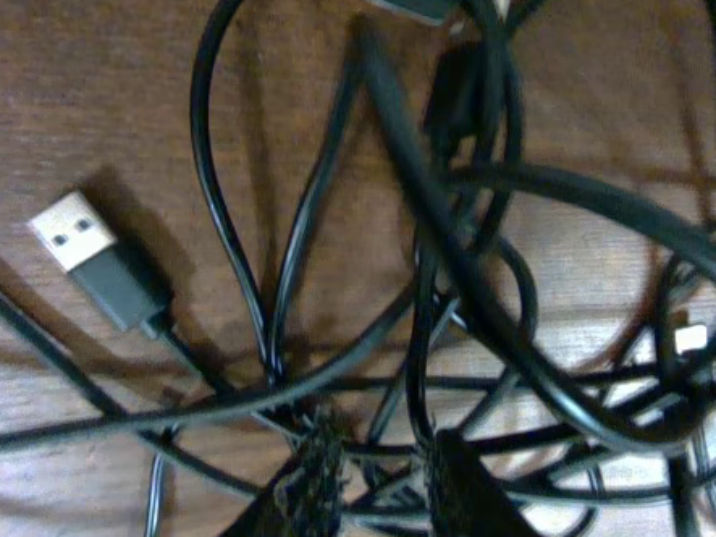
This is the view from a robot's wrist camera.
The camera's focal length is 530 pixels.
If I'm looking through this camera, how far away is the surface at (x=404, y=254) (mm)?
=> 128
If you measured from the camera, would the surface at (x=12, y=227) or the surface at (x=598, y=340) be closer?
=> surface at (x=12, y=227)
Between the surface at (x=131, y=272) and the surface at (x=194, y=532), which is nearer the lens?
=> surface at (x=131, y=272)
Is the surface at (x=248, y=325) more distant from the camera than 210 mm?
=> nope
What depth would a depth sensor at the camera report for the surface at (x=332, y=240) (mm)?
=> 126
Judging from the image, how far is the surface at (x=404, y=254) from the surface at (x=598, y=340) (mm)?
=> 61
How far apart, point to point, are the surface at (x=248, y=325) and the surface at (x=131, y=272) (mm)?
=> 29
